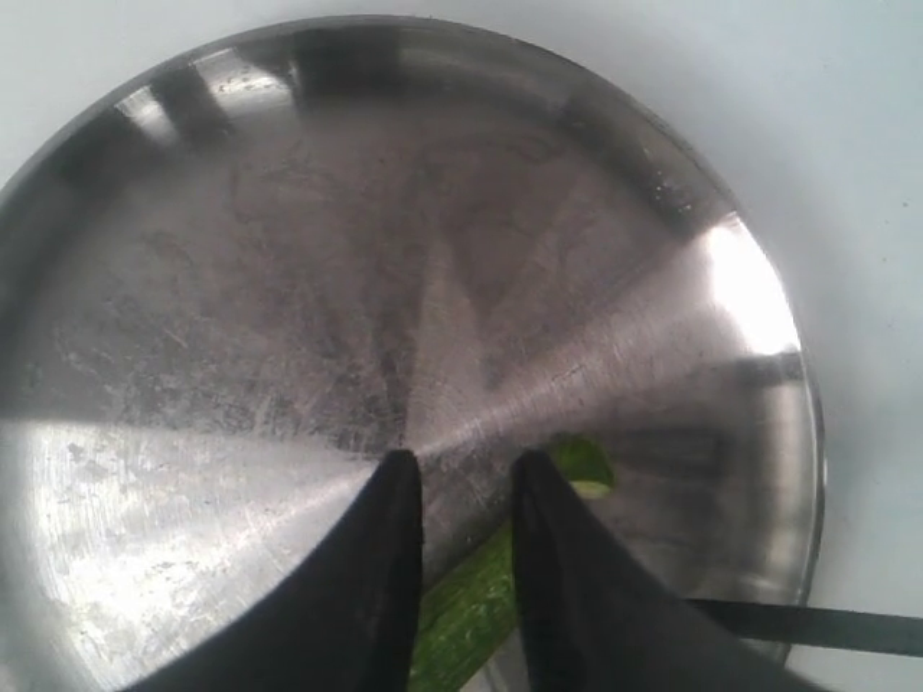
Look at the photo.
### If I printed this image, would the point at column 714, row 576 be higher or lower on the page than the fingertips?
In the image, the point at column 714, row 576 appears lower than the fingertips.

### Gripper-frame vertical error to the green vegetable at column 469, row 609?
You'd move 6.6 cm down.

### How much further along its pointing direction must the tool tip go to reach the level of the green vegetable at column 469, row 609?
4.7 cm ahead.

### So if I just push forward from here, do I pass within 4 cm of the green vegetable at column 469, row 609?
nope

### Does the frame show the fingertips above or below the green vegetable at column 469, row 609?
The fingertips appear above the green vegetable at column 469, row 609 in the frame.

